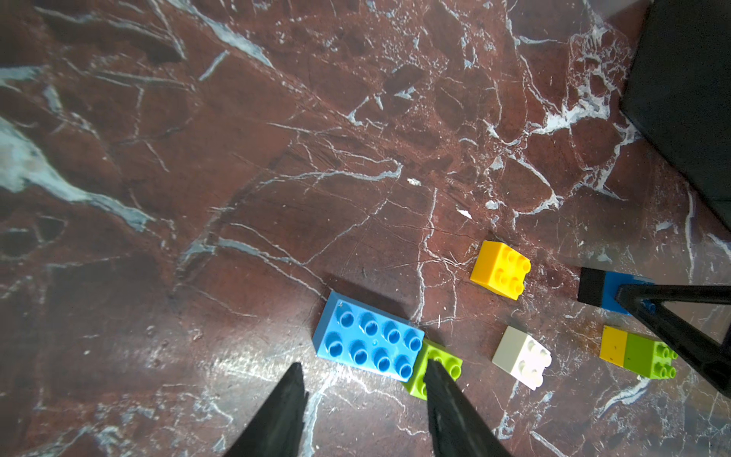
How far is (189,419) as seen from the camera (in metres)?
0.138

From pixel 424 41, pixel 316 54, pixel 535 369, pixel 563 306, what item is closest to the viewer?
pixel 316 54

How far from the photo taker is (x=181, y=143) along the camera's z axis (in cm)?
13.4

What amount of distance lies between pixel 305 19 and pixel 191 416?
22.1 centimetres

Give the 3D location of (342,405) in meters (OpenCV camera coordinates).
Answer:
(-0.014, 0.109, 0.168)

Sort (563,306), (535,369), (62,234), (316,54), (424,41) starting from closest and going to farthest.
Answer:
(62,234)
(316,54)
(424,41)
(535,369)
(563,306)

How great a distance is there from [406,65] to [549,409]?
0.307 m

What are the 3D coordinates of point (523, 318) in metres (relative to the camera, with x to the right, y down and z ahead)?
(0.139, 0.074, 0.223)

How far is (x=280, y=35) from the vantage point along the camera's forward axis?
149mm

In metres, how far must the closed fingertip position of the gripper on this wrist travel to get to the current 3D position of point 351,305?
0.054

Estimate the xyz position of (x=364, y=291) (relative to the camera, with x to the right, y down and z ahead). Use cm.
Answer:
(0.1, 4.0, 17.1)

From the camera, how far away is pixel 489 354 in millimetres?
211

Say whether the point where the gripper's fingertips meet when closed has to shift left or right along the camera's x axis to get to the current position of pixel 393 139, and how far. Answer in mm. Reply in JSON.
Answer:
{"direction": "right", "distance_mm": 21}

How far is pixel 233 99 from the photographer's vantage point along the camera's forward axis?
0.141 metres

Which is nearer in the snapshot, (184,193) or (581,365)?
(184,193)

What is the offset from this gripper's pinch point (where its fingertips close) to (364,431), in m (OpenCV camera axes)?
(0.000, 0.080, 0.078)

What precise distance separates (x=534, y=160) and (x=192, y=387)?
11.43 inches

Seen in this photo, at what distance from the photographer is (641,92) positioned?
244 millimetres

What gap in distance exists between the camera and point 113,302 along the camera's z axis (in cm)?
12.6

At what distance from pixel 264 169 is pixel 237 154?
0.052 ft

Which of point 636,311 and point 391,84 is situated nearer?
point 391,84

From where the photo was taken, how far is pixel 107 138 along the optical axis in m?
0.123

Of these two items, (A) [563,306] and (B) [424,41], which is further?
(A) [563,306]

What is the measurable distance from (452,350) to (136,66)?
255 mm

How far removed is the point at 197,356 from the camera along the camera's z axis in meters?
0.139

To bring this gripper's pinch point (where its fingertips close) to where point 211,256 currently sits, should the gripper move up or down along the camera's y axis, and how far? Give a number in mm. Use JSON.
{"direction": "up", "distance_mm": 36}

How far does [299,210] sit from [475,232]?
137mm
